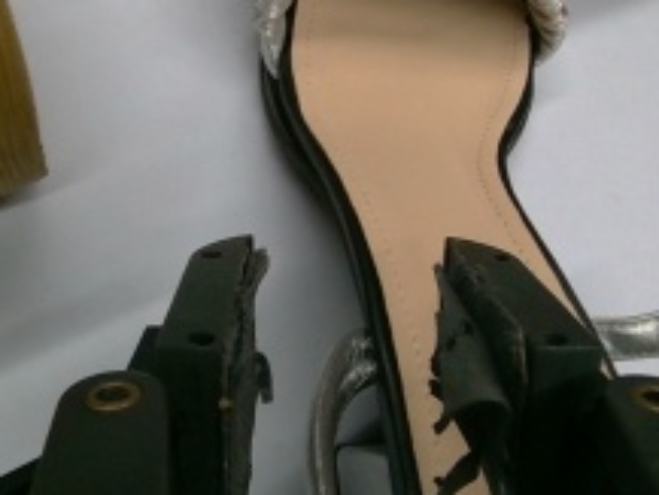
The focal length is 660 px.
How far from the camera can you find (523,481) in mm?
78

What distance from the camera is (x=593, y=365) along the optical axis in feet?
0.248

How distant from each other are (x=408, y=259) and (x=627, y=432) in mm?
80

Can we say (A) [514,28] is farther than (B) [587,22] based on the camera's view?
No

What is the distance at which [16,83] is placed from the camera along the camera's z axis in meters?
0.109

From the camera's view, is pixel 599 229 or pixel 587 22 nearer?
pixel 599 229

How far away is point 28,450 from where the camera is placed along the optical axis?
0.140 m

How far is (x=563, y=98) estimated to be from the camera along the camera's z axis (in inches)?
9.08

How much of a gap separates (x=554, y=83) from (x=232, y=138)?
11.7cm

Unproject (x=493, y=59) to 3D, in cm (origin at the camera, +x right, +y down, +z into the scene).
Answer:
(4.8, -5.5, 19.7)

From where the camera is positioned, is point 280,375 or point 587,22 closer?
point 280,375

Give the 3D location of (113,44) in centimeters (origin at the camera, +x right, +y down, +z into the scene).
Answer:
(-6.2, -5.9, 18.8)

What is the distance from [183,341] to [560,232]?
158mm

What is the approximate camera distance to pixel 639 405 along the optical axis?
7.1 centimetres

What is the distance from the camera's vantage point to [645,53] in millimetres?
253

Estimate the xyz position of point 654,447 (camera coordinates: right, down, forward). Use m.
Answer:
(0.031, 0.019, 0.064)

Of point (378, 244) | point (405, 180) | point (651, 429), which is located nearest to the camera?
point (651, 429)

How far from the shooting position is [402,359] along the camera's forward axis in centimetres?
12.1

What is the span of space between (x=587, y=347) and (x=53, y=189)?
13.7 centimetres

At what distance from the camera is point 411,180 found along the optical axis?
168 mm

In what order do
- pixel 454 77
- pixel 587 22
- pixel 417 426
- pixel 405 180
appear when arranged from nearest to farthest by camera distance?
pixel 417 426, pixel 405 180, pixel 454 77, pixel 587 22

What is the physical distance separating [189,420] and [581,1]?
239 mm

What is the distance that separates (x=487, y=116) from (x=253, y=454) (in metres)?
0.110
